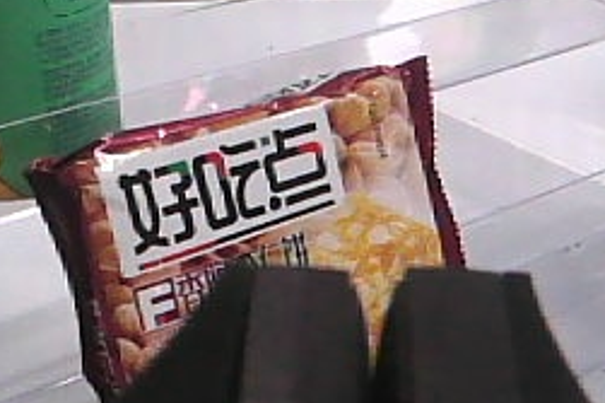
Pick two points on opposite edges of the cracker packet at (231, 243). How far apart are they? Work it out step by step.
Physical span ~ 13.0 cm
Edge pixels: (70, 287), (440, 188)
Apparent span = sqrt((440 - 70)**2 + (287 - 188)**2) = 383 px
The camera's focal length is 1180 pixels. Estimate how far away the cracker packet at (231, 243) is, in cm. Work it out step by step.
Depth = focal length * physical span / apparent span = 1180 * 13.0 / 383 = 40.1 cm
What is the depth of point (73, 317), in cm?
49.9
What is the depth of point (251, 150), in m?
0.37
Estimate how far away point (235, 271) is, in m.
0.11
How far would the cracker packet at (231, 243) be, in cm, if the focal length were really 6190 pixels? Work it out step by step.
Depth = focal length * physical span / apparent span = 6190 * 13.0 / 383 = 210.1 cm
